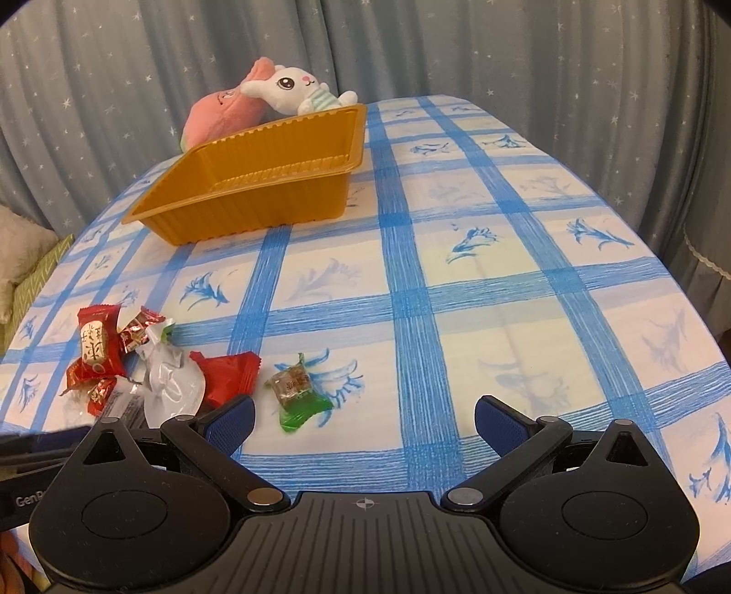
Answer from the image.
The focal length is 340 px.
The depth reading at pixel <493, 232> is 0.27 m.
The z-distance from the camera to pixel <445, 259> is 0.25 m.
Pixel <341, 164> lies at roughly 0.41 m from the camera.
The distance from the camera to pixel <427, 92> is 0.71 m.
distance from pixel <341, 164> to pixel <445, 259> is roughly 0.23 m
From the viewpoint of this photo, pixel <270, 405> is 0.19 m away.
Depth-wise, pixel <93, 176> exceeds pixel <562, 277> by 0.50 m.
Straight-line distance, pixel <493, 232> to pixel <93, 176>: 1.10 m.
